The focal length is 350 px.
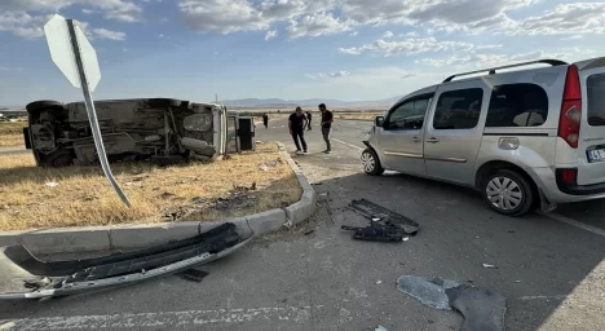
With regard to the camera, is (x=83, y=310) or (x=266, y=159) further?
(x=266, y=159)

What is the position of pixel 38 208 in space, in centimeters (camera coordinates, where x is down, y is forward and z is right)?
(57, 531, -358)

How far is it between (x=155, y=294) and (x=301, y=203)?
2.08 metres

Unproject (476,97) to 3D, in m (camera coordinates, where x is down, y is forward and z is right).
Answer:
(-0.95, 4.66, 2.44)

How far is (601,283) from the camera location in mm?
2708

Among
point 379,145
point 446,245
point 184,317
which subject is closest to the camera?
point 184,317

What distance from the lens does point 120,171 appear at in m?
8.64

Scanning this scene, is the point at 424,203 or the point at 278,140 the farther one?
the point at 278,140

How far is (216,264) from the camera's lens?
11.7 ft

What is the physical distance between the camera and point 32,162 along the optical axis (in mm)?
10622

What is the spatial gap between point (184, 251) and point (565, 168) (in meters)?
4.15

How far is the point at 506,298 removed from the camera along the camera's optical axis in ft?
8.65

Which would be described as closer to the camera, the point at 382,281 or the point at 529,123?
the point at 382,281

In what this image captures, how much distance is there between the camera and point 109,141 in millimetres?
9326

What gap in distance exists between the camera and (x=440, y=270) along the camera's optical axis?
10.3ft

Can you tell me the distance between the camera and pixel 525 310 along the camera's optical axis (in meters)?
2.47

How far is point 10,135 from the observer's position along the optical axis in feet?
93.9

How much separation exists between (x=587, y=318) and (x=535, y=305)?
0.31 m

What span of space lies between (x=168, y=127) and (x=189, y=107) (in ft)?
2.57

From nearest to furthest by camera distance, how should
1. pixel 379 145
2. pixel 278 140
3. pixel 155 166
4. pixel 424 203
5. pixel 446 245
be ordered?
pixel 446 245
pixel 424 203
pixel 379 145
pixel 155 166
pixel 278 140

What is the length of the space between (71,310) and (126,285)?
397mm

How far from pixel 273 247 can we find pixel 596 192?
3.63 meters

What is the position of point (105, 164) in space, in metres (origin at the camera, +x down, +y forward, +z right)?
(-0.02, 5.03, -2.59)
